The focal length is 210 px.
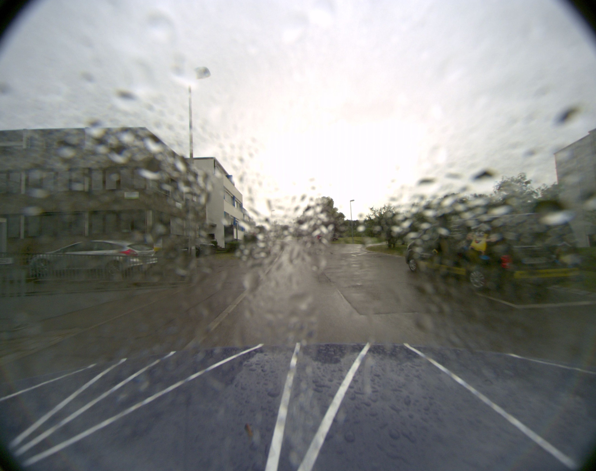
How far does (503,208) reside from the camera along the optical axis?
26.4 feet

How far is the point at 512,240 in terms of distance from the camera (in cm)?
448

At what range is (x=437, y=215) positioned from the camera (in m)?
10.7

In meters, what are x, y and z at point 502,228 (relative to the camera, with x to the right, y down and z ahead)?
(4.53, -0.20, 4.67)

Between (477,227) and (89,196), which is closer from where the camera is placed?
(477,227)

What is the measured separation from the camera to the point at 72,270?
8134 mm

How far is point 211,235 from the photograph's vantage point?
2539 cm

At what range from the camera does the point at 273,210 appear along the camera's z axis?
45042mm

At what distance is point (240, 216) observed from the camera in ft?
111

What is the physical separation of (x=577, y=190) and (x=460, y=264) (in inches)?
884

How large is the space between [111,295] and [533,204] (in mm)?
14193

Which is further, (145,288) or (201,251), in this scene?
(201,251)

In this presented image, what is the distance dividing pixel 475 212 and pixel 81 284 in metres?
16.0

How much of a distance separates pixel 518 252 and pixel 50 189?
90.7ft

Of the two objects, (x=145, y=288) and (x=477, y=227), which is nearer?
(x=477, y=227)

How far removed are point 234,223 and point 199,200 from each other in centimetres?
741

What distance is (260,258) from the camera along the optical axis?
1546 cm

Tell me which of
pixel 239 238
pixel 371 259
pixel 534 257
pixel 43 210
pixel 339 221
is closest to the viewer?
pixel 534 257

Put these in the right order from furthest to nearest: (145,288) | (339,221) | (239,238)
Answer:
(339,221)
(239,238)
(145,288)

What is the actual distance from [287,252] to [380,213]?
31.1 ft

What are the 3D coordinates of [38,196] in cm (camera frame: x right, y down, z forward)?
(-1868, -300, 1503)

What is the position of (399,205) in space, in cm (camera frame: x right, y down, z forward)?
(842, -271, 1750)

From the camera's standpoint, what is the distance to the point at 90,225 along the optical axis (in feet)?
50.0
